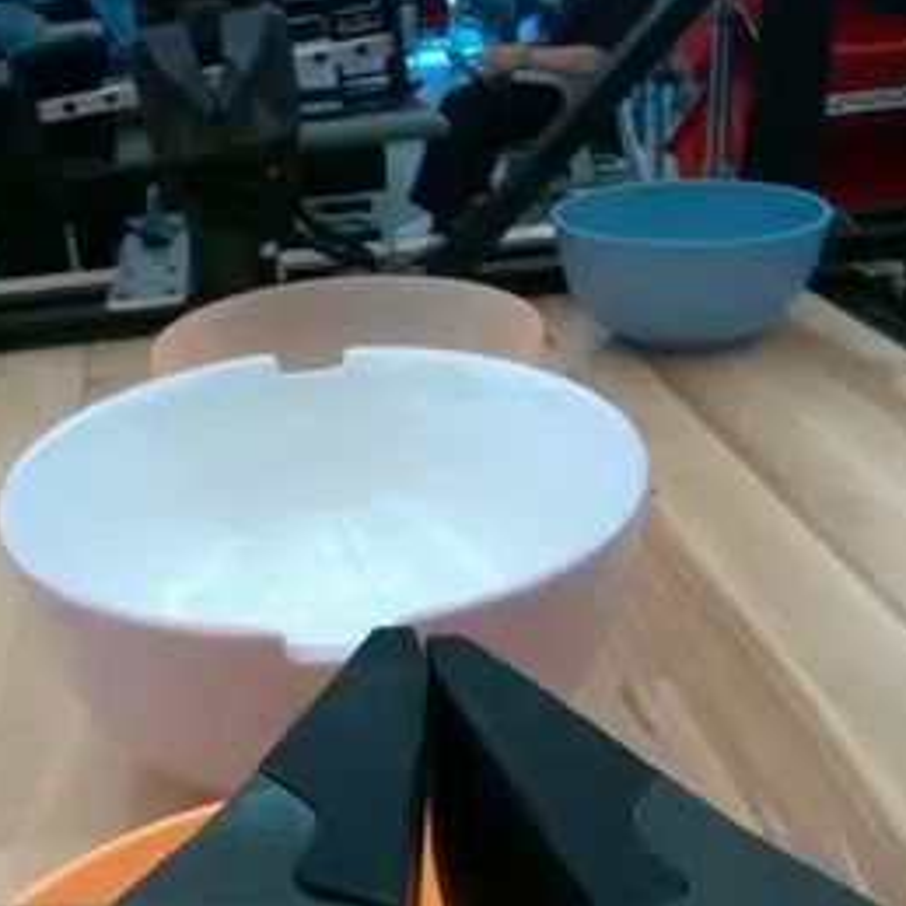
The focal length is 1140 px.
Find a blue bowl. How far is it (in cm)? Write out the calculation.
Pixel: (690, 250)
Endpoints: (564, 264), (816, 264)
Size in the image = 816 − 564 = 252 px
Physical size ≈ 13.3 cm
Depth = focal length × physical size / size in the image = 1140 × 13.3 / 252 = 60.2 cm
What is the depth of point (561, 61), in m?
3.356
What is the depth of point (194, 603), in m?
0.374
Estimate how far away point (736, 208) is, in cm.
67.7
